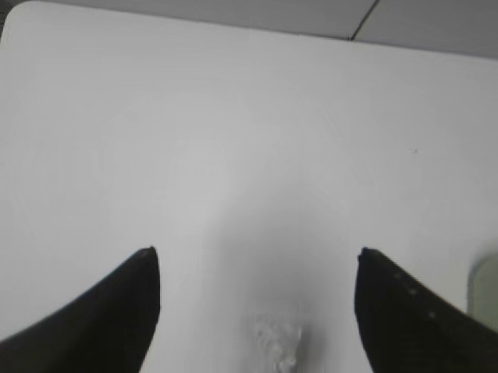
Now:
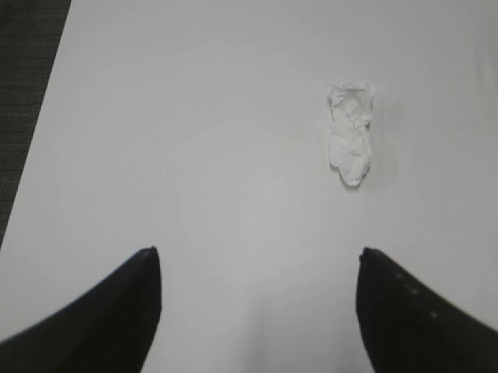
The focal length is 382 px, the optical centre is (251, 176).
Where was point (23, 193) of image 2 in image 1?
out of view
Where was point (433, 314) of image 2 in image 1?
on the gripper
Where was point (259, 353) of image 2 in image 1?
out of view
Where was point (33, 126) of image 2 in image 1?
out of view
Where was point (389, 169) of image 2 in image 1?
out of view
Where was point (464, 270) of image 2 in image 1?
out of view
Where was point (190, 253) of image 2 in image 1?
out of view
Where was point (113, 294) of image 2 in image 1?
on the gripper
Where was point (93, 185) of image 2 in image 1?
out of view
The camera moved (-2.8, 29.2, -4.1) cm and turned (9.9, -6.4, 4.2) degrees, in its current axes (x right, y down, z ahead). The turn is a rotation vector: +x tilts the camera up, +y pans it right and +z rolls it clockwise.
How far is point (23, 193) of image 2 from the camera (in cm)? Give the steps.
Same point in image 1: out of view, so can't triangulate
Depth ~ 39.3 cm
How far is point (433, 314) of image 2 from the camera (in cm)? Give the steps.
Same point in image 1: it moves with the camera, so can't triangulate
Depth ~ 8.1 cm
